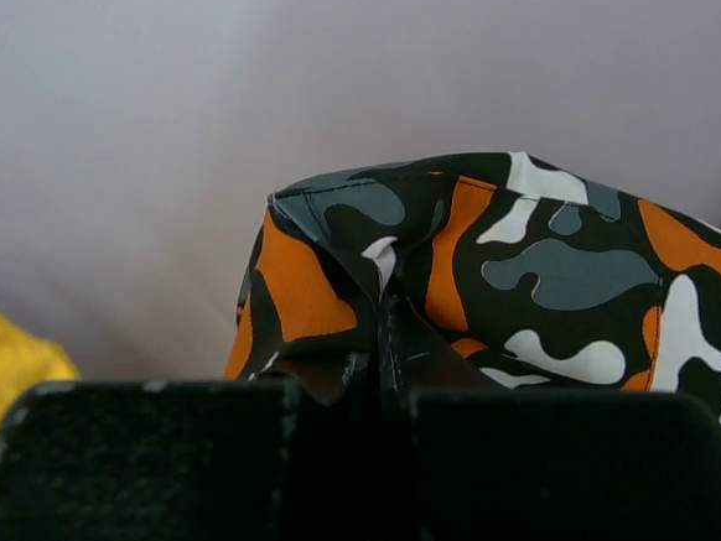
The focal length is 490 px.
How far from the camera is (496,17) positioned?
0.33 meters

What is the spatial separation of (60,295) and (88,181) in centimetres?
16.5

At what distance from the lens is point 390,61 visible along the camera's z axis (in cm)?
34.4

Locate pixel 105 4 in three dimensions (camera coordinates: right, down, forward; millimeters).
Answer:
(-165, -173, 315)

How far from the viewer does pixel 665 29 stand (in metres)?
0.33

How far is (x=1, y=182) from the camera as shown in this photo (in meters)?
0.41

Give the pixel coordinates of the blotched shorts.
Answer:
[533, 275]

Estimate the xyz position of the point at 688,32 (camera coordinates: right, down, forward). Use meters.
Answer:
(0.233, -0.169, 0.331)

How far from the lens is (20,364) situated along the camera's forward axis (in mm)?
364

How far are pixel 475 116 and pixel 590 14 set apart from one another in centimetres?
10.3

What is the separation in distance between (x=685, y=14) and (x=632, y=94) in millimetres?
61

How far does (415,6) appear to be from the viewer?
32.0 cm

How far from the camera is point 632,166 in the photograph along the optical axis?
16.29 inches

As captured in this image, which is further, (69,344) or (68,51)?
(69,344)

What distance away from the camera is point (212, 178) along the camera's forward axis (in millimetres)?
413

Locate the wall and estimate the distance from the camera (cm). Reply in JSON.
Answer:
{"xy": [223, 89], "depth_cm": 35.6}

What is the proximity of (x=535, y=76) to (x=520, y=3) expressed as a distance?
0.05 meters

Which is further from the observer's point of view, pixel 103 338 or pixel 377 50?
pixel 103 338
